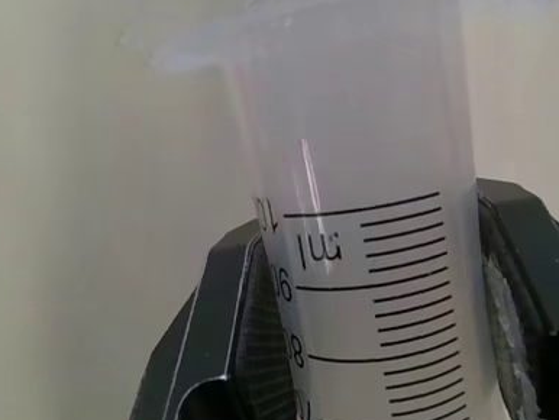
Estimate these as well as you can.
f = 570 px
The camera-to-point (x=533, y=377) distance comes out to 6.3 cm.
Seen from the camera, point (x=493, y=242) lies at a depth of 7.3 cm.
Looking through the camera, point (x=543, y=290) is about 6.2 cm away.
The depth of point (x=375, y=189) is 7.4 cm.
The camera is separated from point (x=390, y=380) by 7.9 cm.
